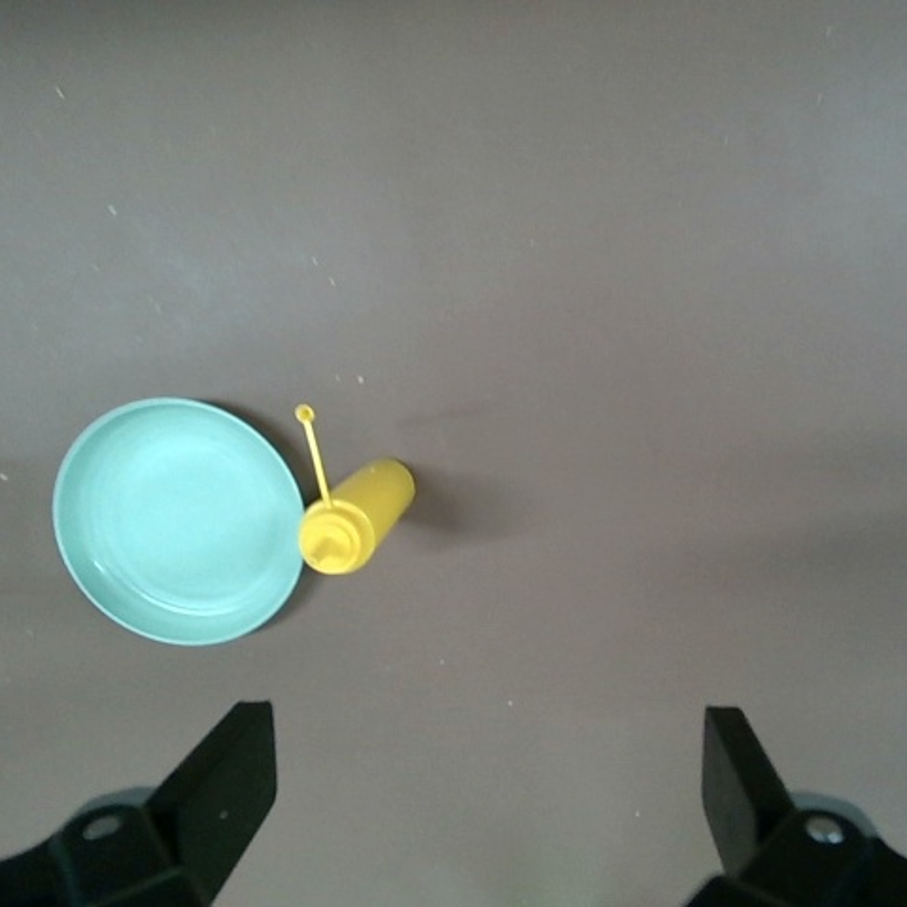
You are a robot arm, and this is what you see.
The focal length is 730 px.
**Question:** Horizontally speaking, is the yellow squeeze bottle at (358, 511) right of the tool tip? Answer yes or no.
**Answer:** No.

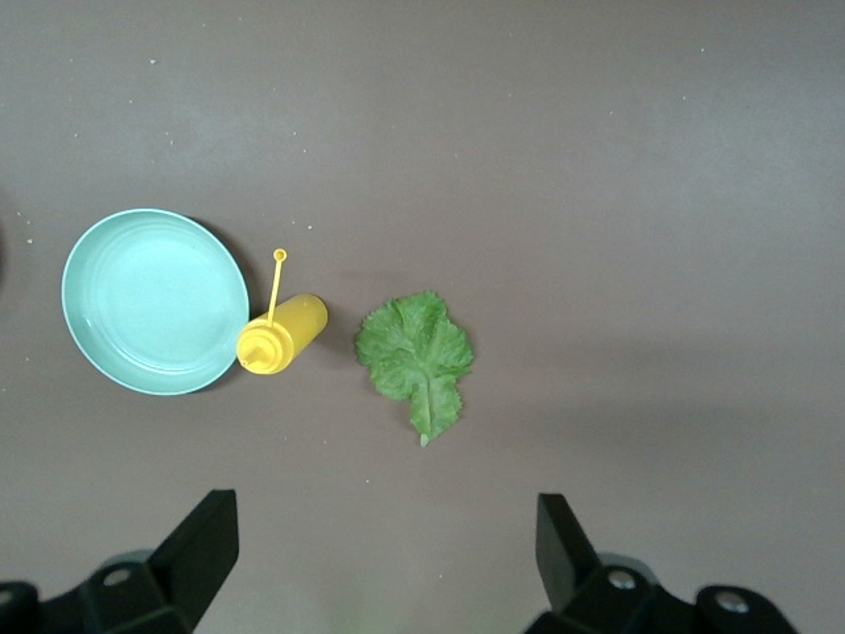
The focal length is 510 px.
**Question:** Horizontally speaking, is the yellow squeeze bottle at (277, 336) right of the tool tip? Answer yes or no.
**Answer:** No.

